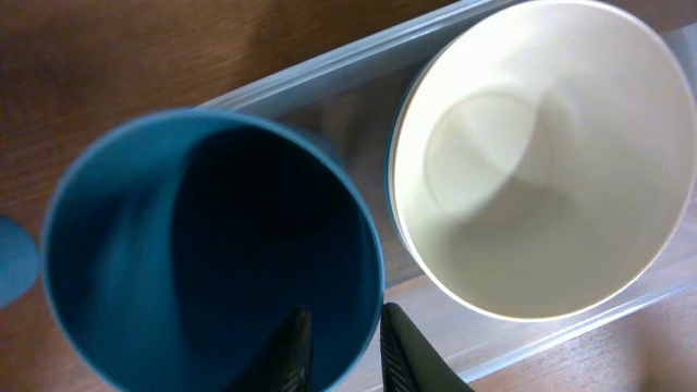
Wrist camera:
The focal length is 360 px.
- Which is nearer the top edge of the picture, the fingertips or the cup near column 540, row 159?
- the cup near column 540, row 159
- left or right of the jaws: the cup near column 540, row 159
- right
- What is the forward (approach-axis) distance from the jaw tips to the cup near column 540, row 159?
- 16.4 cm
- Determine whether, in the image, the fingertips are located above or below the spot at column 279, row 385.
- above
